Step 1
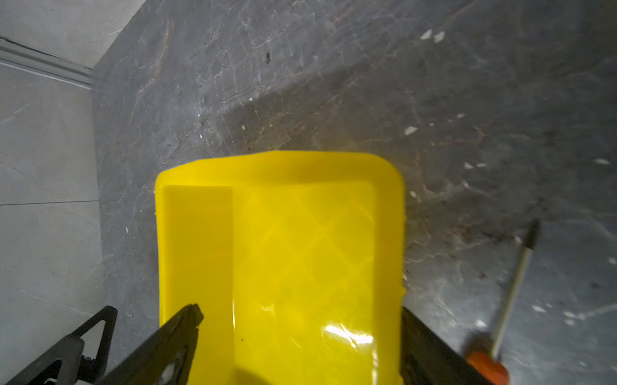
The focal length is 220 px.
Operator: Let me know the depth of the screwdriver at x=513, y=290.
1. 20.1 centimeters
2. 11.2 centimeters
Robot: 2.
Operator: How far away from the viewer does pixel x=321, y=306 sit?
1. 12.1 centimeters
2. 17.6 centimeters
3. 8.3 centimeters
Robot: 2.
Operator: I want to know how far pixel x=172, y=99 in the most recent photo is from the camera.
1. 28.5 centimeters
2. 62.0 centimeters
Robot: 1.
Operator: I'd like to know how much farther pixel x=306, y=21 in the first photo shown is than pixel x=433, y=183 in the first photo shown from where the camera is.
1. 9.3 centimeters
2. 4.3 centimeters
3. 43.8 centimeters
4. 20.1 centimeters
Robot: 2.
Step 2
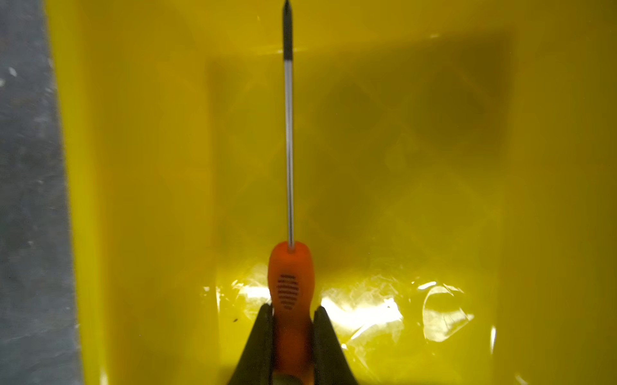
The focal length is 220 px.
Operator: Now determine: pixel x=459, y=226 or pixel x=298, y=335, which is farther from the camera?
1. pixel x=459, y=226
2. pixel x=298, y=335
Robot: 1.
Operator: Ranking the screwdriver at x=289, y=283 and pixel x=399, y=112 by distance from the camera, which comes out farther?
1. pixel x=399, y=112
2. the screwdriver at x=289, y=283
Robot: 1.
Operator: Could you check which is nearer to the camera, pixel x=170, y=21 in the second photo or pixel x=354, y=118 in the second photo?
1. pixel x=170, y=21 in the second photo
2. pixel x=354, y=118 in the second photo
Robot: 1.
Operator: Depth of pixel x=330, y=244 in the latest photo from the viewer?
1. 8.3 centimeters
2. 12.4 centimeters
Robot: 2.
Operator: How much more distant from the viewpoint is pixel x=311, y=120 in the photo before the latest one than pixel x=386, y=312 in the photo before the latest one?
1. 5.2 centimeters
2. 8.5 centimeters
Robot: 2.
